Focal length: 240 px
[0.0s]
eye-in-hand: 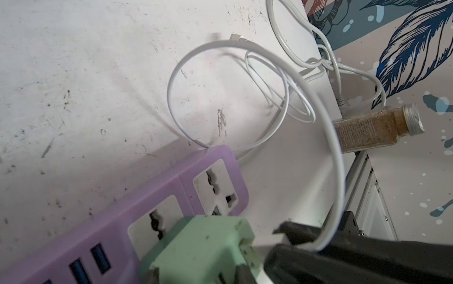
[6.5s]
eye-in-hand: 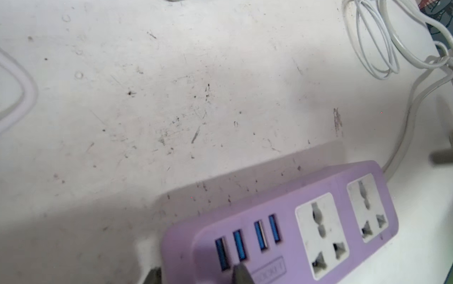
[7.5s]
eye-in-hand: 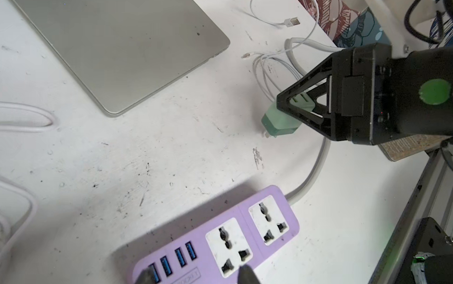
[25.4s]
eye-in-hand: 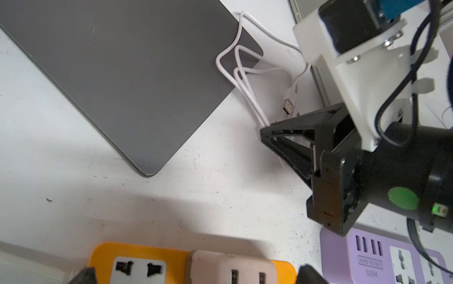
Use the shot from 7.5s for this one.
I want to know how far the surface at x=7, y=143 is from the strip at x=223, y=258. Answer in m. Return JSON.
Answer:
{"result_m": 0.195}
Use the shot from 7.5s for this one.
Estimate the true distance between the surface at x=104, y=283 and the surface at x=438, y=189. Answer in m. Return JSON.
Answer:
{"result_m": 0.532}
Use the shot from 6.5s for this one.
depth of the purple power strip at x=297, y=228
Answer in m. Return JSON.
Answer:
{"result_m": 0.126}
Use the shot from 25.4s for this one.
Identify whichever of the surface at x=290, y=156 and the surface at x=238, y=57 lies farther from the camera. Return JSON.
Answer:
{"result": "surface at x=238, y=57"}
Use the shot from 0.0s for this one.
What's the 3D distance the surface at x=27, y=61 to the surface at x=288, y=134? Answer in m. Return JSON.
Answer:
{"result_m": 0.283}
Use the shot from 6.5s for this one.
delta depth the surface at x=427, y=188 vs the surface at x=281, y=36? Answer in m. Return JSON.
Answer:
{"result_m": 0.089}
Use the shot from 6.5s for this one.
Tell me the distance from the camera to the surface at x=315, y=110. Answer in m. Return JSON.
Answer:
{"result_m": 0.212}
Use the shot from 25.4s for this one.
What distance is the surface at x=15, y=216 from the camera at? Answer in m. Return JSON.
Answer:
{"result_m": 0.138}
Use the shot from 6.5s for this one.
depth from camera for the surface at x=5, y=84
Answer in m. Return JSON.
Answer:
{"result_m": 0.088}
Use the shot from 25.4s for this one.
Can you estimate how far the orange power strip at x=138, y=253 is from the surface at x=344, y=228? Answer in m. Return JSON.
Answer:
{"result_m": 0.140}
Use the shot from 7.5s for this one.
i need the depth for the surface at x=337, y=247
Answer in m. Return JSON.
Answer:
{"result_m": 0.298}
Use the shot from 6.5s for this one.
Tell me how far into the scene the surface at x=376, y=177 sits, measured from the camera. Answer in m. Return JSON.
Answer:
{"result_m": 0.180}
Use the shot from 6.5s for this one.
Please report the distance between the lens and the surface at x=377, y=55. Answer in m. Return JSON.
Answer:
{"result_m": 0.309}
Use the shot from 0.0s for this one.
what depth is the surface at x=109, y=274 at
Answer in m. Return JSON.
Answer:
{"result_m": 0.101}
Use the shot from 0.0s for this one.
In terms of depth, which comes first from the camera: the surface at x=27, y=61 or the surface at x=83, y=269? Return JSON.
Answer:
{"result": "surface at x=83, y=269"}
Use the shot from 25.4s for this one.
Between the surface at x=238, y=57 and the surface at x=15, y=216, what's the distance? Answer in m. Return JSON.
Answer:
{"result_m": 0.245}
